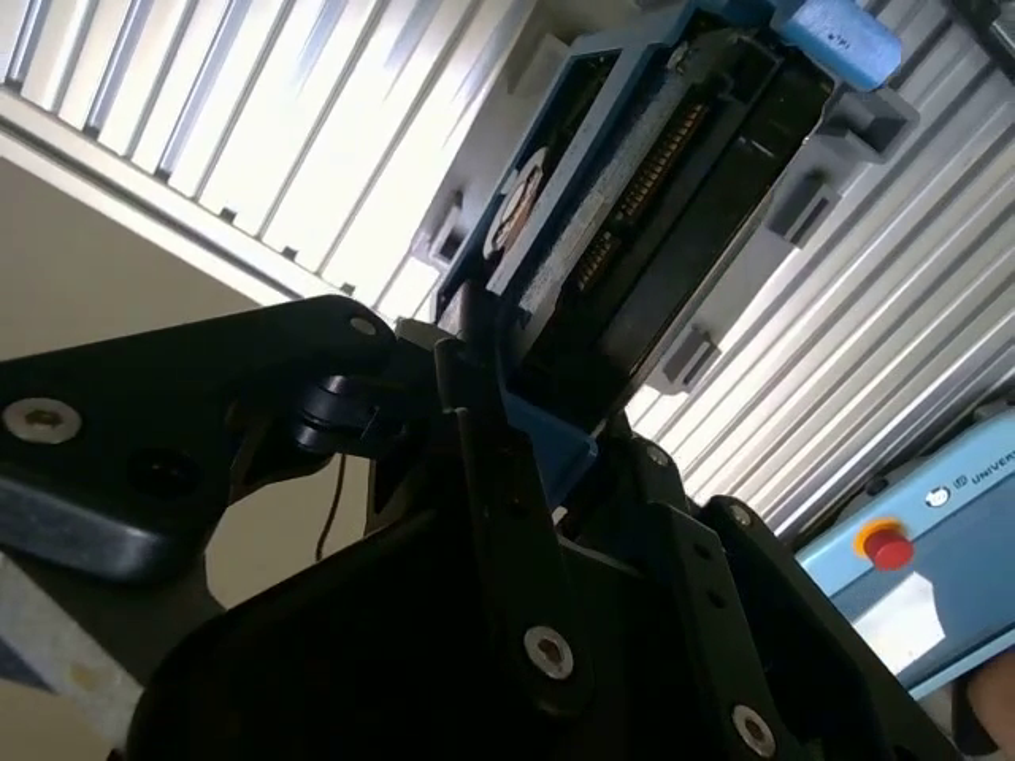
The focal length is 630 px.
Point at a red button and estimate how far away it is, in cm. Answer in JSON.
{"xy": [890, 550], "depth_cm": 43.1}
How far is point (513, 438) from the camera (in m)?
0.100
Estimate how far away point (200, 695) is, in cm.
5.5
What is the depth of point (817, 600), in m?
0.099
